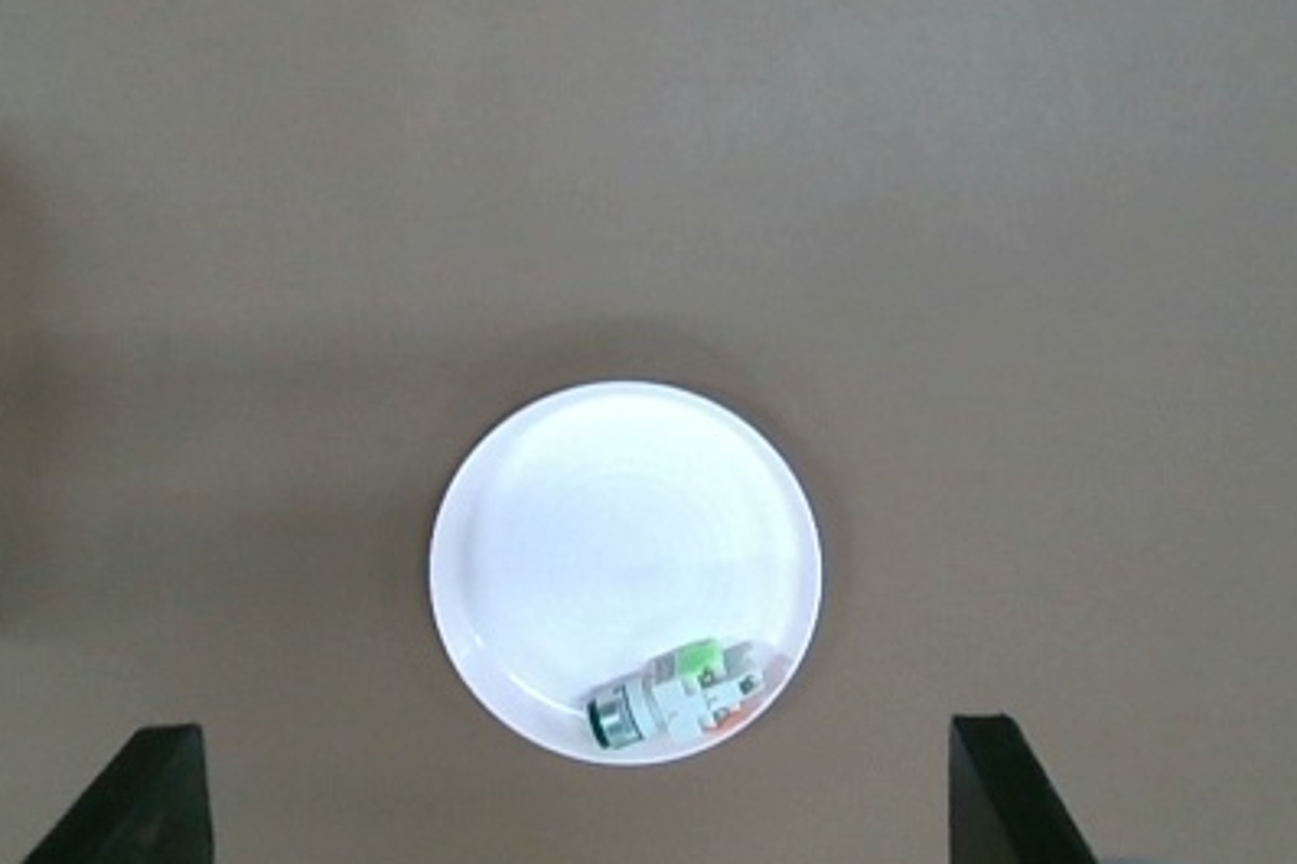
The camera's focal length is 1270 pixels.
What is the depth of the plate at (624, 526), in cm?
60.2
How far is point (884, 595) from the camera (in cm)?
61.1
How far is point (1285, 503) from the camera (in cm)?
60.4
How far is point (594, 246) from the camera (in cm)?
59.9
